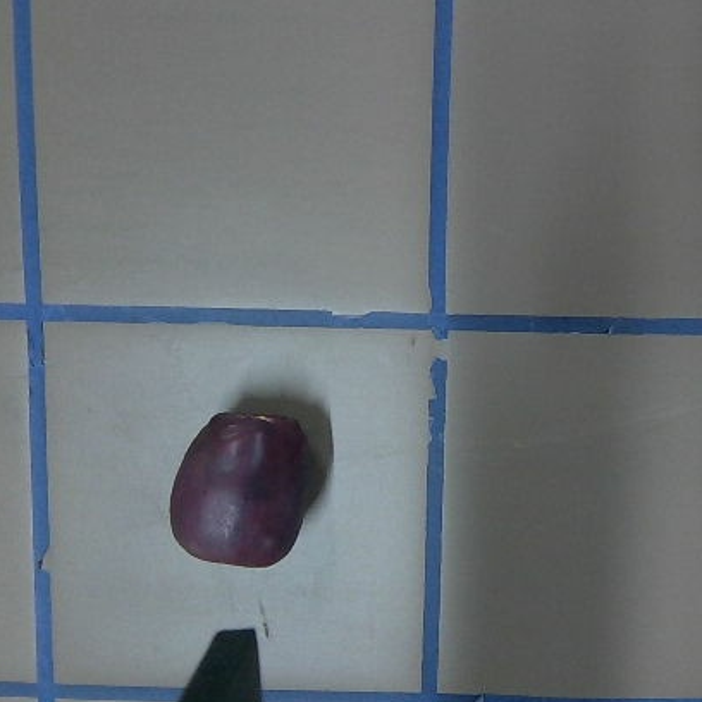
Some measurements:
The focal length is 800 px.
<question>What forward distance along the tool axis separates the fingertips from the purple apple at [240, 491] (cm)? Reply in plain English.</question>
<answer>26.0 centimeters ahead.</answer>
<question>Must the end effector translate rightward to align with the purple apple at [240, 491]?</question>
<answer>No</answer>
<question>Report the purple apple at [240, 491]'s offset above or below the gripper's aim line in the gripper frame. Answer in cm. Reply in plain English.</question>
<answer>The gripper should go 4.4 centimeters down.</answer>
